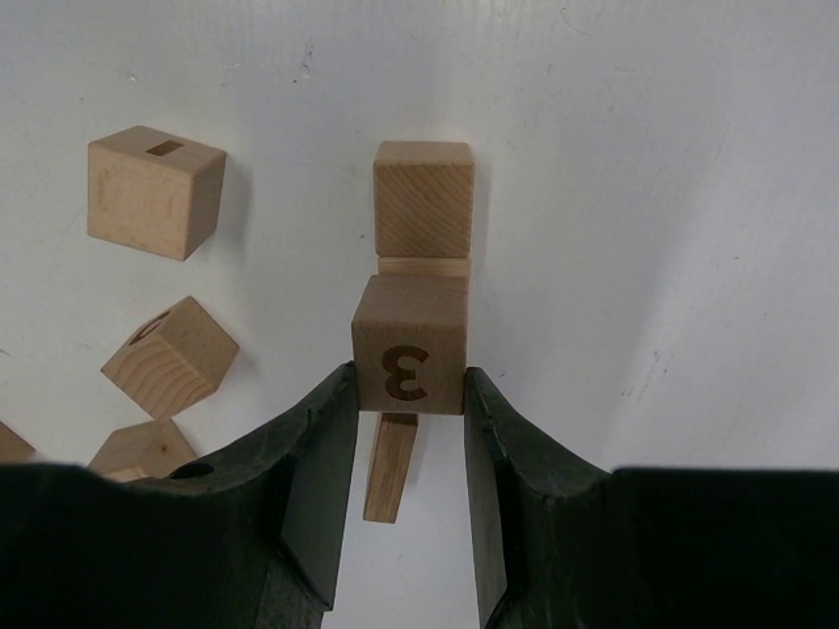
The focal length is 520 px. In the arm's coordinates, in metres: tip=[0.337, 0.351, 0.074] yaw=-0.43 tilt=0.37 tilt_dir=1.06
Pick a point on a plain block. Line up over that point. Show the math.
Plain block: pixel (424, 184)
Going straight down, the gripper lands at: (411, 375)
Offset right in the image ≈ 0.004 m
Offset up in the image ≈ 0.048 m
Image right, in the arm's axes = (cos(yaw), sin(yaw)) = (cos(-0.43), sin(-0.43)) = (0.909, -0.417)
Image up, in the arm's axes = (-sin(yaw), cos(yaw)) = (0.417, 0.909)
Move = offset right × image right + offset up × image up = 0.004 × (0.909, -0.417) + 0.048 × (0.417, 0.909) = (0.024, 0.042) m
Goal = tip + move = (0.337, 0.351) + (0.024, 0.042) = (0.361, 0.393) m
Length of the move = √(0.024² + 0.042²) = 0.048 m
Lined up before the move (within 0.02 m)? 0.048 ≥ 0.02, so no
